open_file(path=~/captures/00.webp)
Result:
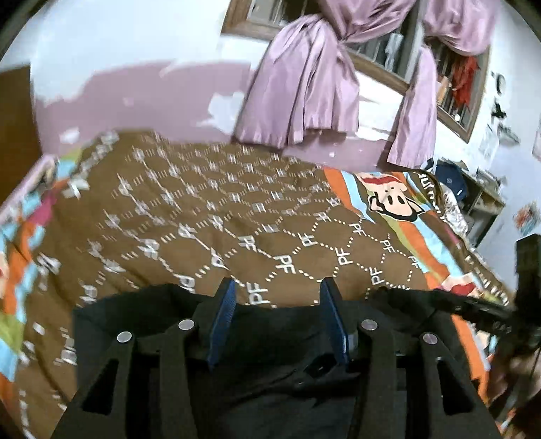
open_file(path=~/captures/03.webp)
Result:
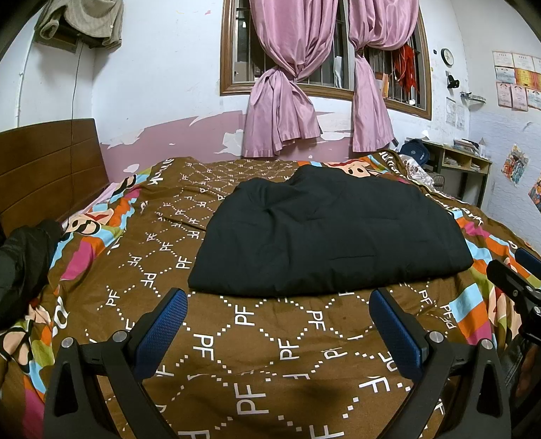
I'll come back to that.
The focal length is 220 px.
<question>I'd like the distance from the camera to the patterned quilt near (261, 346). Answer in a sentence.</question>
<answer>The estimated depth of the patterned quilt near (261, 346) from the camera is 24.0 centimetres.</answer>
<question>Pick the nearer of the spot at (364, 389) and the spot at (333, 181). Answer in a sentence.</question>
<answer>Comparing the spot at (364, 389) with the spot at (333, 181), the nearer to the camera is the spot at (364, 389).</answer>
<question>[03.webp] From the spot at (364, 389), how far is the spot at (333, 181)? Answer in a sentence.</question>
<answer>The estimated distance from the spot at (333, 181) to the spot at (364, 389) is 34.0 centimetres.</answer>
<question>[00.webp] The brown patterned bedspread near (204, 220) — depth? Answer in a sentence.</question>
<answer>The camera is separated from the brown patterned bedspread near (204, 220) by 36.5 centimetres.</answer>
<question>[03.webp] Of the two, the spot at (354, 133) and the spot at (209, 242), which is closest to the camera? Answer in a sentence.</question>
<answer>Of the spot at (209, 242) and the spot at (354, 133), the one nearer the lens is the spot at (209, 242).</answer>
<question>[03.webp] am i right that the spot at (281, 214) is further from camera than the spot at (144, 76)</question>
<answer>No.</answer>
